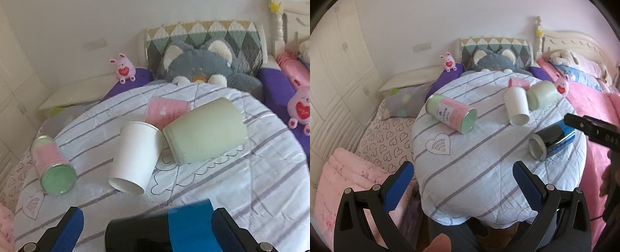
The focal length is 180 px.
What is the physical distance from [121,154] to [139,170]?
3.5 cm

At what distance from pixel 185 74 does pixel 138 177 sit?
30.01 inches

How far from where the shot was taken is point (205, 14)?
38.47 inches

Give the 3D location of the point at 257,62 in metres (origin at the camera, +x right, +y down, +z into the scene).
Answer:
(0.535, -0.363, 0.833)

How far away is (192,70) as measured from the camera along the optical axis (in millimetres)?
874

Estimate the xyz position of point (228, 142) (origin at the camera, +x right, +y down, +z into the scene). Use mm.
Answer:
(101, 19, 243)

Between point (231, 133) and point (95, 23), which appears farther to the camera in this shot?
point (95, 23)

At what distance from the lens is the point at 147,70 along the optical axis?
1.071 metres

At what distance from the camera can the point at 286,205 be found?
0.173 meters

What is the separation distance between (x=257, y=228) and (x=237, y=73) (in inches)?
31.71

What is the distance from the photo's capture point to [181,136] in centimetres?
24.0

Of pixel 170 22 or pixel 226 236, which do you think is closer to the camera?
pixel 226 236

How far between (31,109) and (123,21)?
137.5 cm

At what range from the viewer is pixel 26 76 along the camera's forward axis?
5.371 feet

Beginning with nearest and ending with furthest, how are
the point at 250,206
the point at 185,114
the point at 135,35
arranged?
the point at 250,206
the point at 185,114
the point at 135,35

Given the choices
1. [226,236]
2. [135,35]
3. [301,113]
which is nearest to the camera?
[226,236]

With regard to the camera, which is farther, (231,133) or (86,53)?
(86,53)

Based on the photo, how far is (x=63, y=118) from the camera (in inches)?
46.47

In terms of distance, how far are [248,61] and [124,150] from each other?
894 mm

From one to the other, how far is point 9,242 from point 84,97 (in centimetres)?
107.4

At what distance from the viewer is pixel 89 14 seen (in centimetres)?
118.6

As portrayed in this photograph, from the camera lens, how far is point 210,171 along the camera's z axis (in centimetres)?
24.8

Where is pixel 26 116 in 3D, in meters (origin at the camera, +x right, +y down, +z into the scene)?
(-1.389, -0.168, 1.664)
